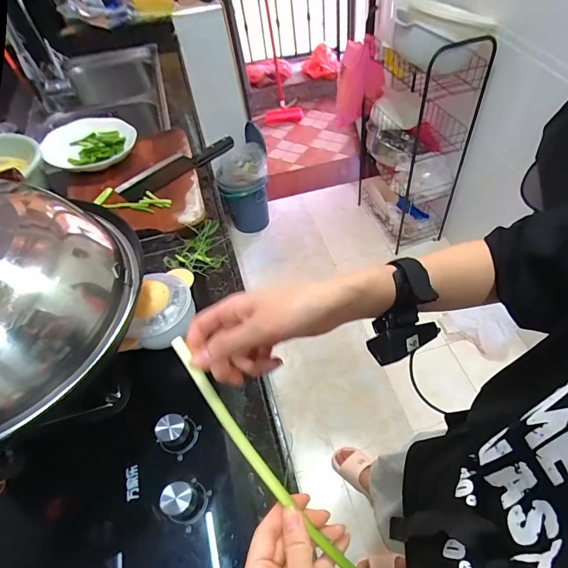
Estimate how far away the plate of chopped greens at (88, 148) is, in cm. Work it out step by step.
Endpoints: (40, 143), (135, 143)
True size: about 23.6 cm
Apparent size = 135 - 40 = 95 px
Focal length: about 370 px
Distance from the camera = focal length * true size / apparent size = 370 * 23.6 / 95 = 91.9 cm
